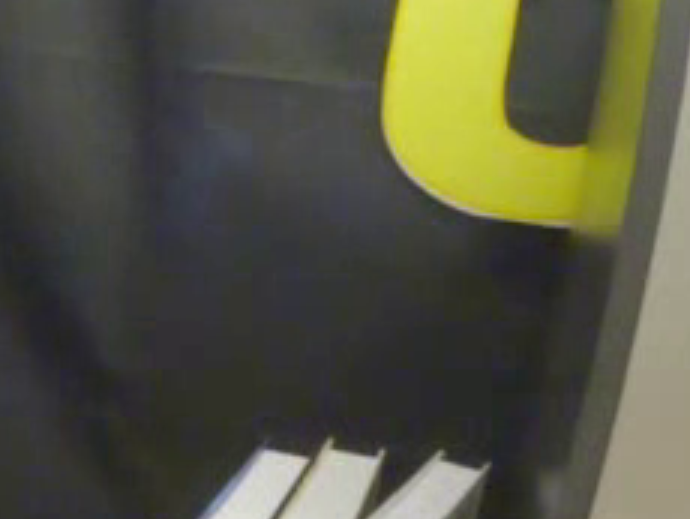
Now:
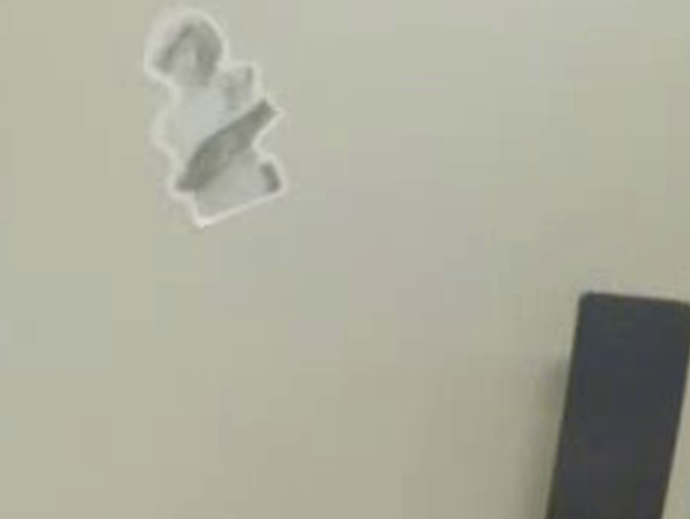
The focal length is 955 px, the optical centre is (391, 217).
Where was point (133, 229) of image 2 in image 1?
out of view
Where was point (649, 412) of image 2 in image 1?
out of view
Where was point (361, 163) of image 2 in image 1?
out of view
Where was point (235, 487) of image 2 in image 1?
out of view
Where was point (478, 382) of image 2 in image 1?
out of view
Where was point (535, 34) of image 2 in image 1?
out of view
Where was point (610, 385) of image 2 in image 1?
out of view
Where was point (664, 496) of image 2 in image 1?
out of view
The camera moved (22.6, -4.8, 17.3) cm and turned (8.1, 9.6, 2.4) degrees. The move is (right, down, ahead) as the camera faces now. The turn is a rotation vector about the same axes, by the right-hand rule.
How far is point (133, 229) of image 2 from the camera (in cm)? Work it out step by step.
Same point in image 1: out of view, so can't triangulate
Depth by eye ≈ 27.0 cm
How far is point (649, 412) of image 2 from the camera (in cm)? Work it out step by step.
Same point in image 1: out of view, so can't triangulate
Depth by eye ≈ 23.8 cm
